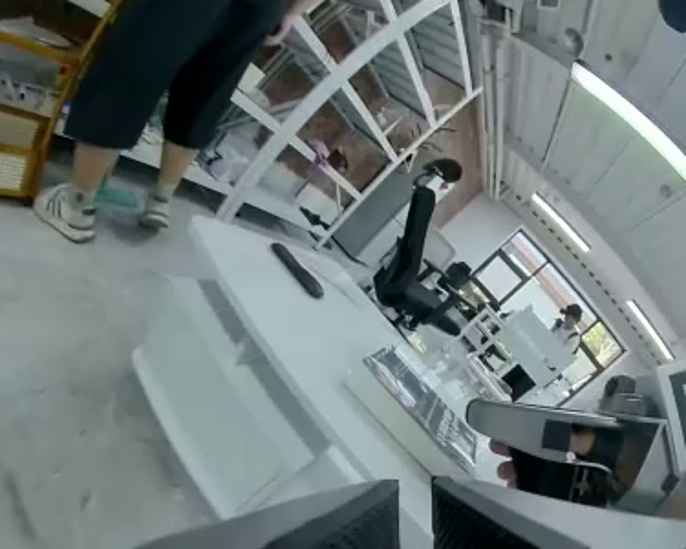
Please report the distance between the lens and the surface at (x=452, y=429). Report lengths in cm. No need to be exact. About 38 cm.
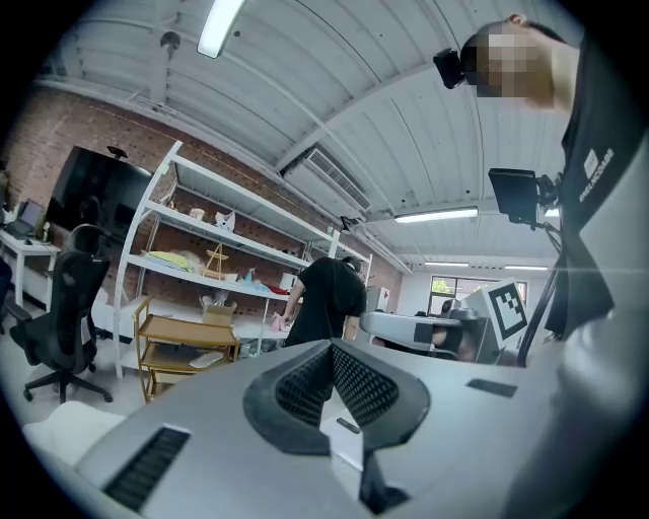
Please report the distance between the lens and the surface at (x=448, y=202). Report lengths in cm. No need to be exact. About 201 cm.
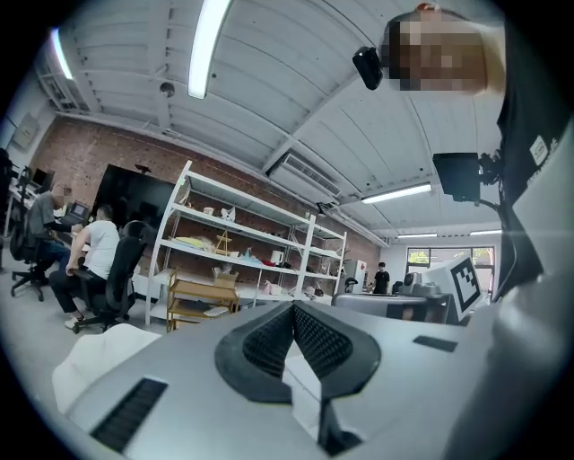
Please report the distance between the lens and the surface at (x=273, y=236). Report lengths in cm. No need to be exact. About 180 cm.
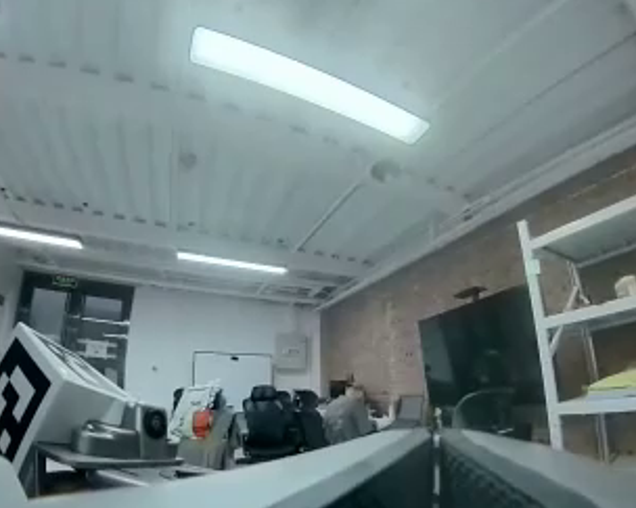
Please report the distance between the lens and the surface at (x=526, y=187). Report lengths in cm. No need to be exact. About 197 cm.
